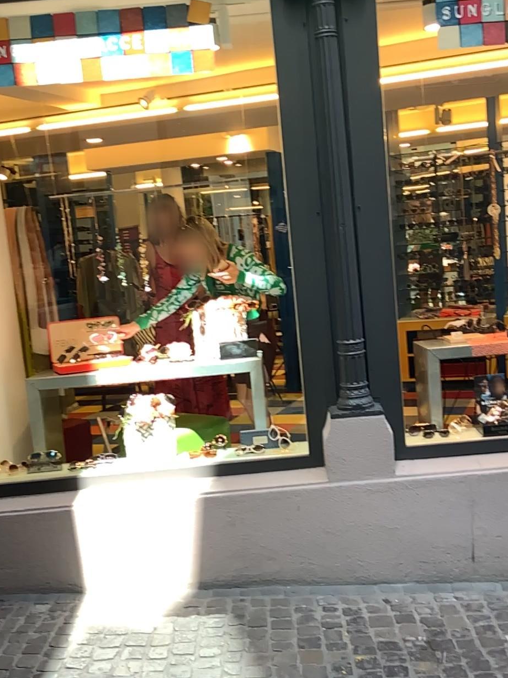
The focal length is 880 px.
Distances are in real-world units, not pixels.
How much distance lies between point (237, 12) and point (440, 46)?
897 mm

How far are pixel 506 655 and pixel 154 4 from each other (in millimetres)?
3007

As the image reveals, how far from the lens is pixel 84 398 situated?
185 inches

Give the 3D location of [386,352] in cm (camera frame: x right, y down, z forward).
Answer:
(61, 6, 400)

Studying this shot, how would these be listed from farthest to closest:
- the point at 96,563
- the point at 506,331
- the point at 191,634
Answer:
the point at 506,331
the point at 96,563
the point at 191,634

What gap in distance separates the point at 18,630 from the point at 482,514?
2.05 metres

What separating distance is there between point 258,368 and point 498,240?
4.62 feet

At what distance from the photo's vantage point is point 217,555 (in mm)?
3987

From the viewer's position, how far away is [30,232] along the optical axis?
492cm

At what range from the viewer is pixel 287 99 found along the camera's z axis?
3.76 m

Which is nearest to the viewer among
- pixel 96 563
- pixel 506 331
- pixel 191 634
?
pixel 191 634

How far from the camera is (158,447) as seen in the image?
4.13 m

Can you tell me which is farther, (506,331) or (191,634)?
(506,331)

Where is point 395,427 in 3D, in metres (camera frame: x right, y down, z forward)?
(0.65, 0.41, 4.04)

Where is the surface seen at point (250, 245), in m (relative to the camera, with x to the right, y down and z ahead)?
(-0.02, -0.50, 4.68)

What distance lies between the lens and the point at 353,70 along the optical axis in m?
3.73

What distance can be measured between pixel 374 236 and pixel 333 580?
156 cm

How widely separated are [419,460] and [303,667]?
1143 mm

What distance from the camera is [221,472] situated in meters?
4.07

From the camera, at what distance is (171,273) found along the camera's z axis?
4.79 metres

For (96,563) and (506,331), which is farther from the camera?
(506,331)

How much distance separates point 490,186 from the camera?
4.46m
